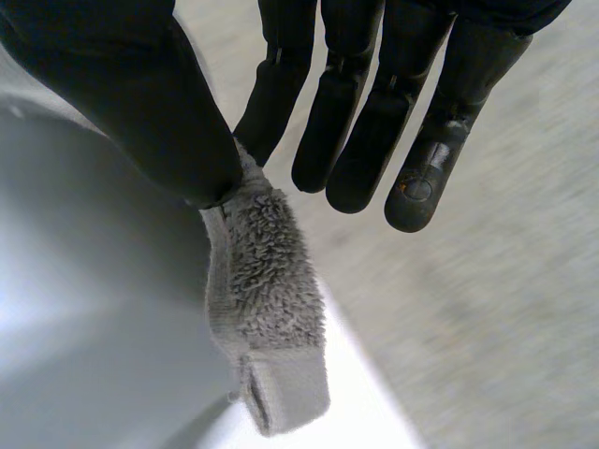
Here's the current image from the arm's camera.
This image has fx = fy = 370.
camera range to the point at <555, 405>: 48.3 cm
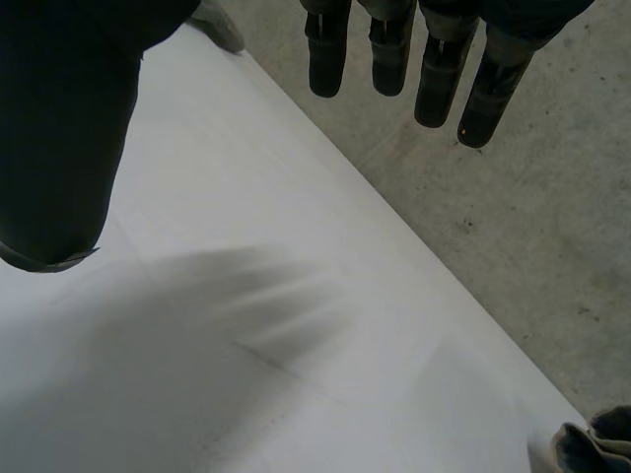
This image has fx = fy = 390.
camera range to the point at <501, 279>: 61.3 cm
